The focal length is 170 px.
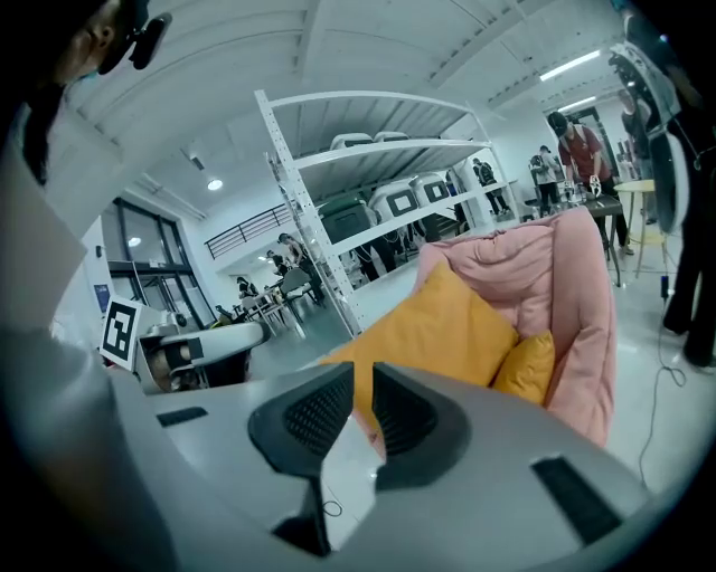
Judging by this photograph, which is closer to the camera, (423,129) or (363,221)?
(363,221)

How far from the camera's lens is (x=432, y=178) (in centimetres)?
111.5

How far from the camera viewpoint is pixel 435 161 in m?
1.323

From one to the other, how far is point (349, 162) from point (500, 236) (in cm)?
82.0

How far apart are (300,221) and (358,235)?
2.180 ft

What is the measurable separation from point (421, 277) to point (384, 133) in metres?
1.085

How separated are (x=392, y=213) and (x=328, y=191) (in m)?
0.511

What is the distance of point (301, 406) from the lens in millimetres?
63

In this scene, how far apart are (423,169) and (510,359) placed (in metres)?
1.774

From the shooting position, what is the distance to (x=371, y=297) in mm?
1012

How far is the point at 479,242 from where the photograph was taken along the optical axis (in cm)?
53.2

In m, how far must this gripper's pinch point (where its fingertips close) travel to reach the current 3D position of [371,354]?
0.338

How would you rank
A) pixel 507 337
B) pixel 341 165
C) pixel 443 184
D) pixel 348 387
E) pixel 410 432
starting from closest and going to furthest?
pixel 410 432 < pixel 348 387 < pixel 507 337 < pixel 341 165 < pixel 443 184

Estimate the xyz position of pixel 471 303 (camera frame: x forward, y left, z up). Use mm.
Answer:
(446, -316, -61)

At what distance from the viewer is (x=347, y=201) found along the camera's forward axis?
2.846 ft

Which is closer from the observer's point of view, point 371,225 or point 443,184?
point 371,225

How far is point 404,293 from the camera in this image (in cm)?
88.4

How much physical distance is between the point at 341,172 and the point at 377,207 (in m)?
0.306

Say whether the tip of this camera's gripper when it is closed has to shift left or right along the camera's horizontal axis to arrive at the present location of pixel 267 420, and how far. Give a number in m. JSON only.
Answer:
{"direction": "left", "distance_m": 0.029}

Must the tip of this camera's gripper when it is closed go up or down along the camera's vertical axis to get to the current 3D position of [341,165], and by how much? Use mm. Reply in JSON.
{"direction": "up", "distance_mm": 696}

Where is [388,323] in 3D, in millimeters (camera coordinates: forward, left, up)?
(460, -70, -114)

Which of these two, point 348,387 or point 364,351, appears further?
point 364,351

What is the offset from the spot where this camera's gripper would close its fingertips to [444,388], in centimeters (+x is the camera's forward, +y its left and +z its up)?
(-3.9, -4.5, 0.3)

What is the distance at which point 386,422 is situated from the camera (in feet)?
0.291

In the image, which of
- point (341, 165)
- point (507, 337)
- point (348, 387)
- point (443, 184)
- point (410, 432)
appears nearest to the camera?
point (410, 432)

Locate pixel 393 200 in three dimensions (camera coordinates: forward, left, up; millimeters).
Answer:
(999, -187, 518)

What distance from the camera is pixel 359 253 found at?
144.3 centimetres
